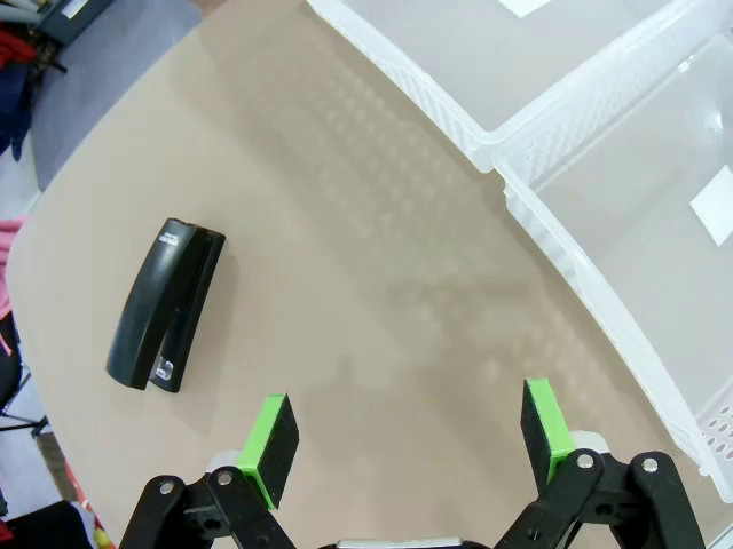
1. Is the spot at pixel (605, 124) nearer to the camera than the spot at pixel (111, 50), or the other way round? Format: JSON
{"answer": "spot at pixel (605, 124)"}
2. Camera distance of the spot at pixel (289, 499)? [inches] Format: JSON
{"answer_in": 9.9}
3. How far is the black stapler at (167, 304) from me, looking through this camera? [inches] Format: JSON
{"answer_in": 9.5}
